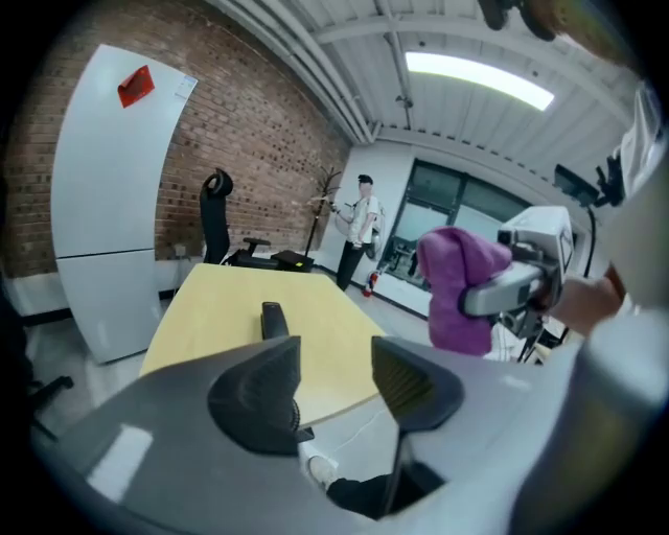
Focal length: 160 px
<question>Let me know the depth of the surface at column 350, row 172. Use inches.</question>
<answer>103.0 inches</answer>
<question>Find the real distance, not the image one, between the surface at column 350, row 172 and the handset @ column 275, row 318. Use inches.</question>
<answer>114.4 inches</answer>
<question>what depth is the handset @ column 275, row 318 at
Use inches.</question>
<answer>12.3 inches</answer>
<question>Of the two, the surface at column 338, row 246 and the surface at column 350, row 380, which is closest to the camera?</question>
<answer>the surface at column 350, row 380</answer>
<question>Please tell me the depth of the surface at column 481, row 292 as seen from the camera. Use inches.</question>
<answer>4.1 inches</answer>
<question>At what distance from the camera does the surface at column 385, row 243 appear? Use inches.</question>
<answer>102.8 inches</answer>
